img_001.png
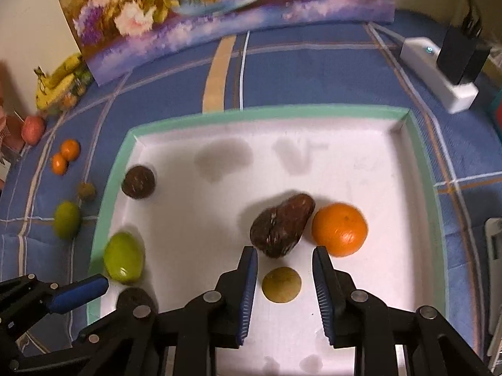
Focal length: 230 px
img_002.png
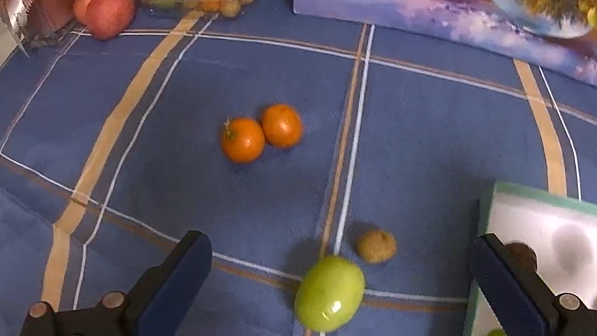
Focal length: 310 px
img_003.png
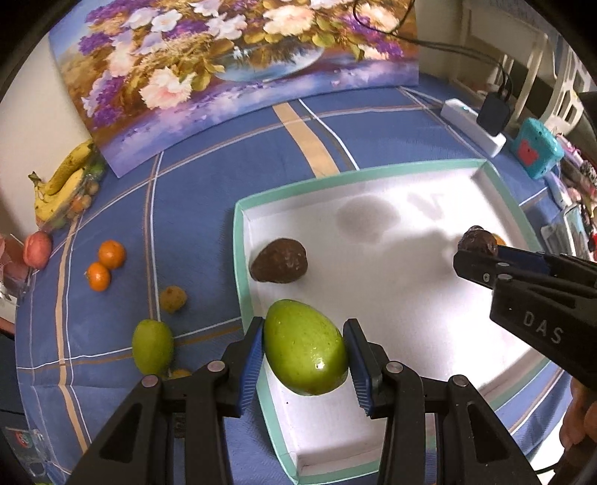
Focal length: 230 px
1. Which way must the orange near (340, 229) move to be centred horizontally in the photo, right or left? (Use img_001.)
Left
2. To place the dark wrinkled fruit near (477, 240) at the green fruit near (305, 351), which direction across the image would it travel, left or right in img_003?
Left
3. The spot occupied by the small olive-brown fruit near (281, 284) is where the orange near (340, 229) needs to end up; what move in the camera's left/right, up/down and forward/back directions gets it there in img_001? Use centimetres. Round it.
4 cm left, 4 cm down and 0 cm forward
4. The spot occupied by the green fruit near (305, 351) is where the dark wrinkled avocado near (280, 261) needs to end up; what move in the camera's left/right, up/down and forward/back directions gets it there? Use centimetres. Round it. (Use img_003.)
2 cm right, 4 cm down and 7 cm back
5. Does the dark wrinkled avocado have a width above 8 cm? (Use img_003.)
No
